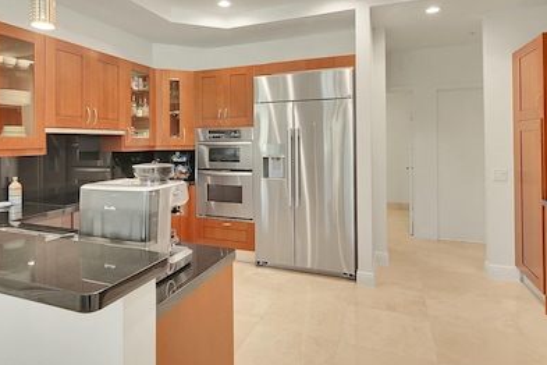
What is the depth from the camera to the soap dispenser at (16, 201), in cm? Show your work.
Edge pixels: (15, 176), (15, 220)
Physical span parallel to the image plane ~ 33.6 cm
Span in pixels = 220 - 176 = 44 px
Focal length ~ 360 px
Depth = focal length * physical span / span in pixels = 360 * 33.6 / 44 = 274.9 cm
